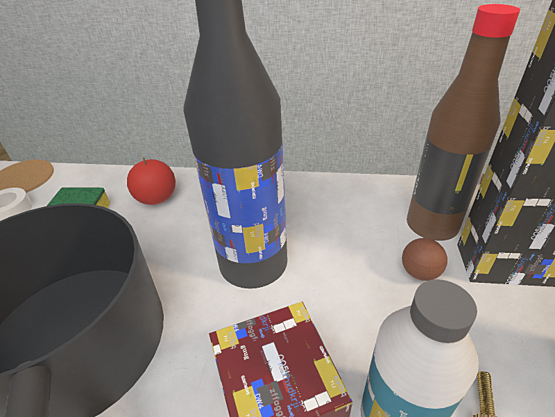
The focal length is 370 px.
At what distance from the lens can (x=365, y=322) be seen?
35.1 cm

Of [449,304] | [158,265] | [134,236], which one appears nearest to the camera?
[449,304]

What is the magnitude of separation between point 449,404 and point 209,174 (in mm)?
221

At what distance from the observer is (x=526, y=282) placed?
0.369 metres

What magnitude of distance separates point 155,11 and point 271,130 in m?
0.522

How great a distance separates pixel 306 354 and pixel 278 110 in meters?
0.177

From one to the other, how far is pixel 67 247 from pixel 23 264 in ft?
0.134

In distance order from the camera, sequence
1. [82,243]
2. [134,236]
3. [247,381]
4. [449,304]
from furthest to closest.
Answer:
[82,243]
[134,236]
[247,381]
[449,304]

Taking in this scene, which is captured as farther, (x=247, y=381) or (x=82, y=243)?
(x=82, y=243)

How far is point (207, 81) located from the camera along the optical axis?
25.7 cm

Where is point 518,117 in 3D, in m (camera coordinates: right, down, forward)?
(0.191, -0.072, 0.296)

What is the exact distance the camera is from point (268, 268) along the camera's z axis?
1.224ft

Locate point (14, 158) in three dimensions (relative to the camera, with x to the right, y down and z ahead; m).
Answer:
(-0.654, -0.125, 0.932)

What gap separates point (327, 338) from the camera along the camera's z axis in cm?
34.0

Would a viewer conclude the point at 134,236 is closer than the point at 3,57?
Yes

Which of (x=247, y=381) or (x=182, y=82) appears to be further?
(x=182, y=82)

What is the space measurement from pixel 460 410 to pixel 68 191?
1.596 feet

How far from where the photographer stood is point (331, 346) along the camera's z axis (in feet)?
1.096

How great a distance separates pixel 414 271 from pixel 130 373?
10.66 inches

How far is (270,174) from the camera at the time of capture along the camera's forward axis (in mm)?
304

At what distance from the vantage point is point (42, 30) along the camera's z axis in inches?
27.94

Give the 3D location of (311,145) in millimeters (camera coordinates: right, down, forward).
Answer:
(74, -134, 801)

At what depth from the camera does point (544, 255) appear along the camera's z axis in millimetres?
343
